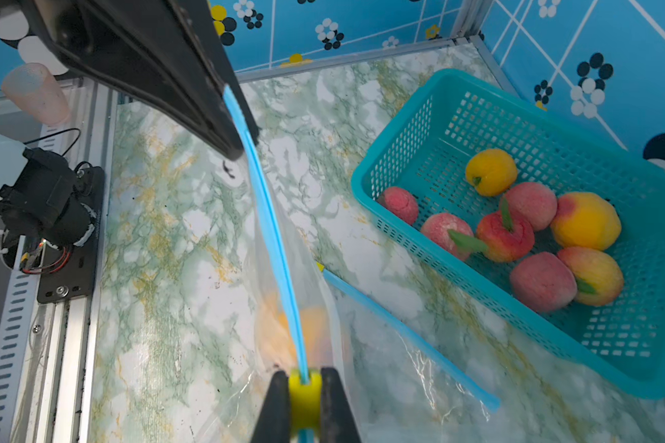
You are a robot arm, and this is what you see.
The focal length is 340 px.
An arm moving in from the image's left side grabs the first object it reaches horizontally. Which is it, the pink fruit @ (544, 282) or the peach @ (398, 199)? the peach
If you push the peach @ (398, 199) sideways from its left side, as seen from the camera, does it move away from the gripper or toward the gripper? away from the gripper
From the camera's view, to which side is the pink fruit @ (544, 282) displaced from the gripper, left or right? right
If the photo is trimmed a little at a time from the bottom, which of the peach @ (398, 199) or the pink fruit @ (544, 282) gets cut off first? the pink fruit
To drag a selection box from the center of the pink fruit @ (544, 282) to the center of the peach @ (398, 199) in top-origin pixel coordinates, would the y displacement be positive or negative? negative
